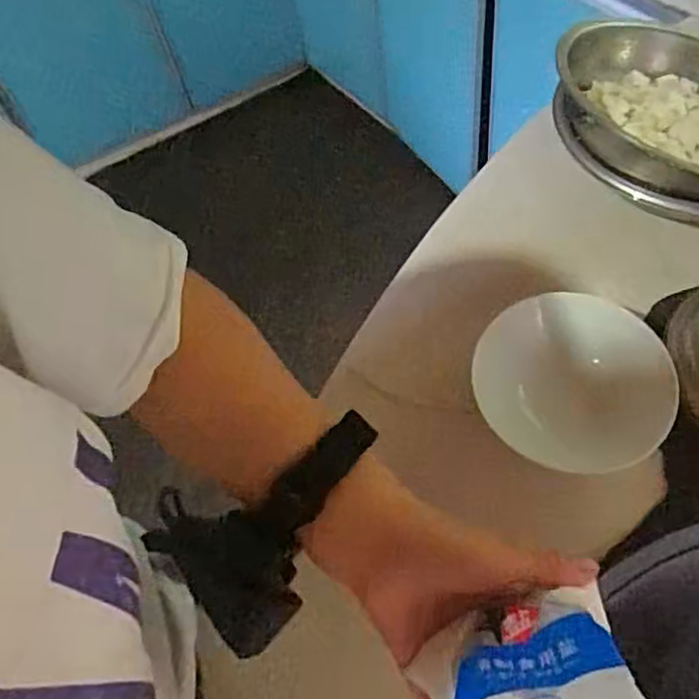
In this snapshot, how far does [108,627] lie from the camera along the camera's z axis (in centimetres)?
23.0

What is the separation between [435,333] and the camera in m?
0.583

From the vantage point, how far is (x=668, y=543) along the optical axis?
46.0cm

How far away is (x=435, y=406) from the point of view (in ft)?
1.797

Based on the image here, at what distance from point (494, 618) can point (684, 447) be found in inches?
8.80

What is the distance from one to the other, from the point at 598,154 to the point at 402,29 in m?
1.090

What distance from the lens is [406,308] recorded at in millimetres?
605

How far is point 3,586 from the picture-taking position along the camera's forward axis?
20.3 centimetres

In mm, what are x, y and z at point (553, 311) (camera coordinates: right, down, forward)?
(168, -32, 509)

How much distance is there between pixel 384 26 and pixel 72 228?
1.469m

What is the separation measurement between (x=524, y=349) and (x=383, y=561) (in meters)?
0.215

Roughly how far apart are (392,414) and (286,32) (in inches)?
58.24

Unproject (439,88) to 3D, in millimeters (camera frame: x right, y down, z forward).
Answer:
(238, -684, 1605)

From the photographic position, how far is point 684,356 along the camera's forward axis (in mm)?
505

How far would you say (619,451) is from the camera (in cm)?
43.9

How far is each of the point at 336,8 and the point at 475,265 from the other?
1274 mm

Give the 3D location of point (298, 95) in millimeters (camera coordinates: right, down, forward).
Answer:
(-134, -721, 1800)

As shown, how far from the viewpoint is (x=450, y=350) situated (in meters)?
0.571
